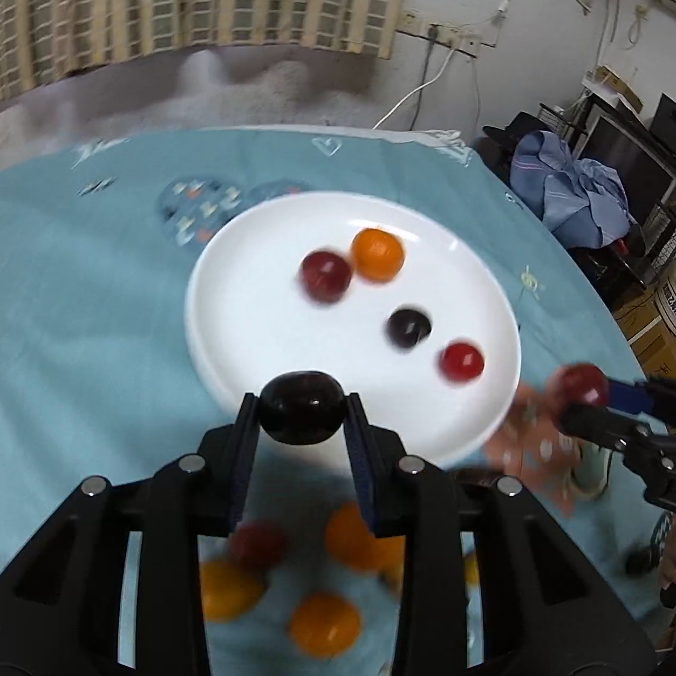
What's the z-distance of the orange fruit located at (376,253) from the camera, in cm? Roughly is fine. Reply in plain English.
From the viewpoint of this photo, the orange fruit located at (376,253) is 26 cm away.
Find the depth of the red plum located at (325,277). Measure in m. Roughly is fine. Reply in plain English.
Seen from the camera, the red plum located at (325,277) lies at a depth of 0.24 m.
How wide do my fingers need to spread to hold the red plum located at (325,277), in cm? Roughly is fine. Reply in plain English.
To grasp the red plum located at (325,277), the gripper must open about 4 cm.
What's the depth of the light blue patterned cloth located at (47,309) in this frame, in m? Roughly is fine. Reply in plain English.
Seen from the camera, the light blue patterned cloth located at (47,309) lies at a depth of 0.22 m.
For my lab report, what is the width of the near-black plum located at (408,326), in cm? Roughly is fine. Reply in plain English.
A gripper closing on the near-black plum located at (408,326) needs an opening of about 3 cm.
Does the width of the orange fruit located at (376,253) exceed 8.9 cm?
no
